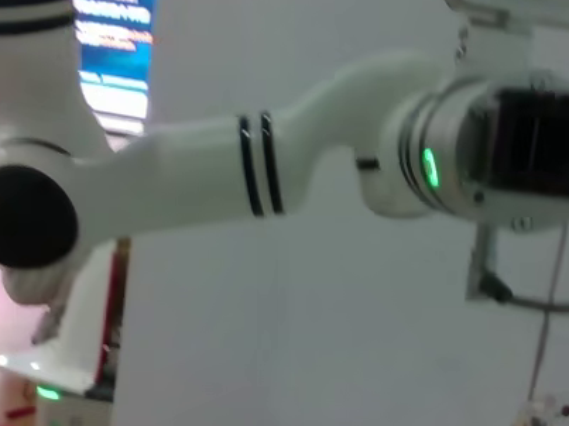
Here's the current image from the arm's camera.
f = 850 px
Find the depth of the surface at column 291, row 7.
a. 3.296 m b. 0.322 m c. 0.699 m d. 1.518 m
c
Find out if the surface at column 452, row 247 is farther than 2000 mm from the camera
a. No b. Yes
a
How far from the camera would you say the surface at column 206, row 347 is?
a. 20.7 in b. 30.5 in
b
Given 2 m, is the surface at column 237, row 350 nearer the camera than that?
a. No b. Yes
b
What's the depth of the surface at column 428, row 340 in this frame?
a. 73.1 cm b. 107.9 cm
a
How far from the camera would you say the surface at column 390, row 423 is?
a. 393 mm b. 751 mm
b
